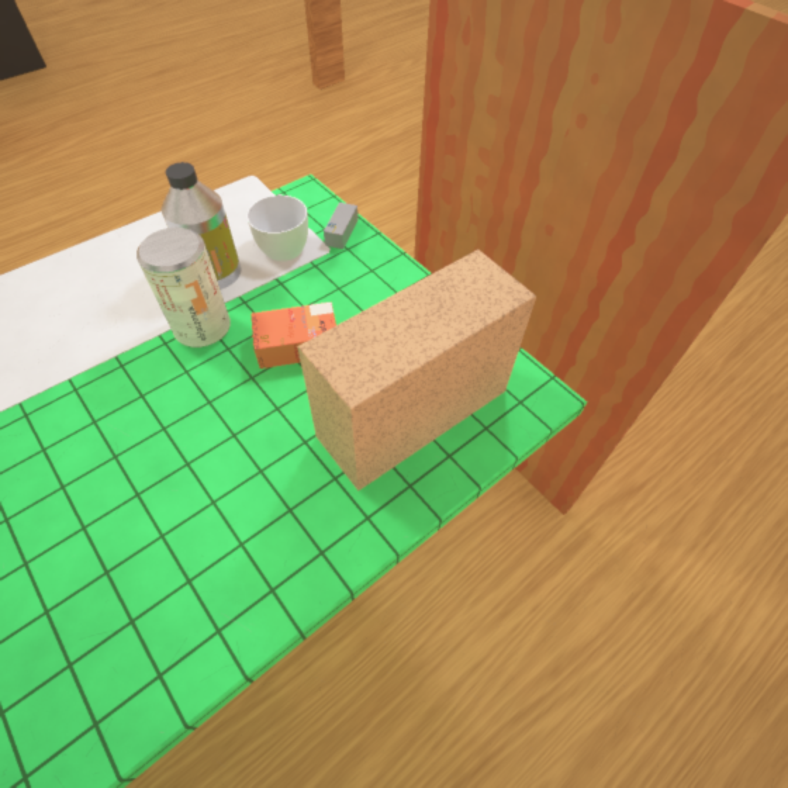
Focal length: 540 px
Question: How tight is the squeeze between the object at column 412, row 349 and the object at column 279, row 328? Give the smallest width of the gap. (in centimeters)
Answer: 7.3 centimeters

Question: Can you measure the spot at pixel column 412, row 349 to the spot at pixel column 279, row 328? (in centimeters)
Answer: 21.5 centimeters

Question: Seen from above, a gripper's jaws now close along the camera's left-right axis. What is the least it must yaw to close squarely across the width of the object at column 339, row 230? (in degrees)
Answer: 14 deg

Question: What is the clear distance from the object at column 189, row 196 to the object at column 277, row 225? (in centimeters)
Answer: 2.4 centimeters

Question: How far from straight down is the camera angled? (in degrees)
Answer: 34 deg

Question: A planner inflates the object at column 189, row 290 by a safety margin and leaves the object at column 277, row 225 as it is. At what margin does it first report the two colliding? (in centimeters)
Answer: 9.2 centimeters

